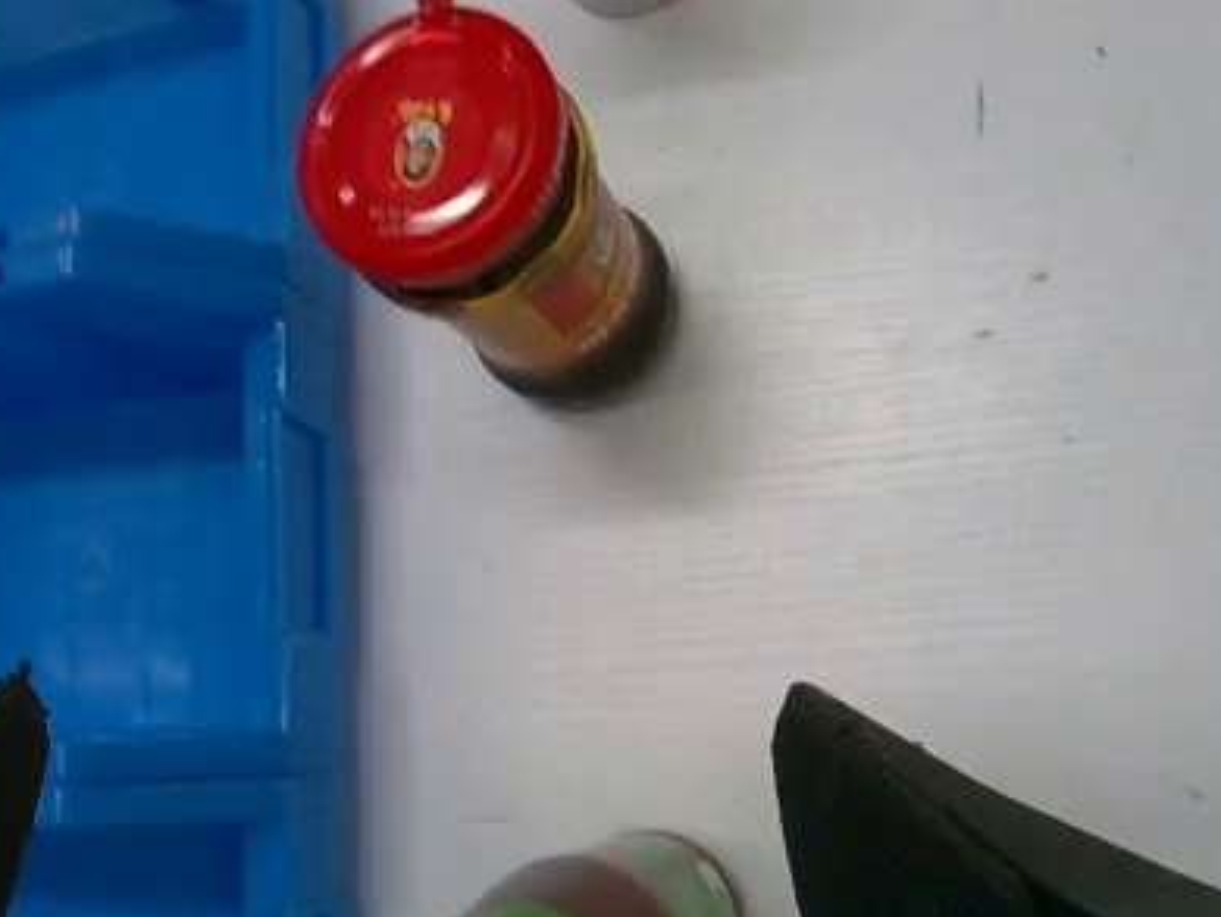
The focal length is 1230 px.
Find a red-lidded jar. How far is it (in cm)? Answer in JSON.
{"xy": [446, 158], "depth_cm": 27.7}
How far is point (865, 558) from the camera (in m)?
0.36
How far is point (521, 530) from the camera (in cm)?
40.3
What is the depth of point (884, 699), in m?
0.35
